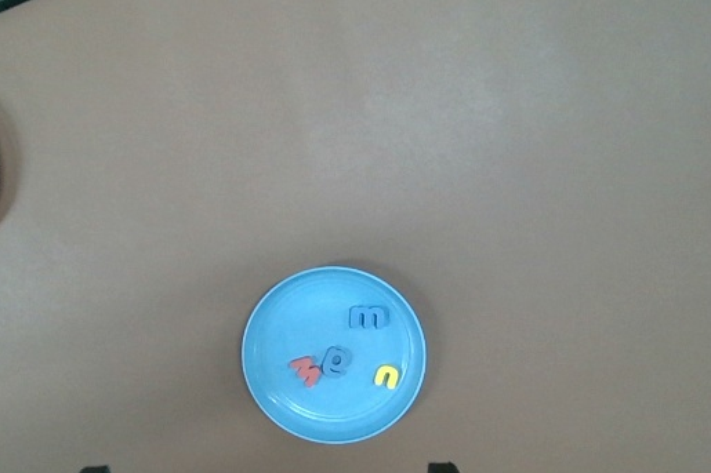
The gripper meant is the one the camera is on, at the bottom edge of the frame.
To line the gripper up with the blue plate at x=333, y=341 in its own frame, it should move 4.4 cm to the right and 6.0 cm down.
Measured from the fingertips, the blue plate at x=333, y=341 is 43.2 cm away.
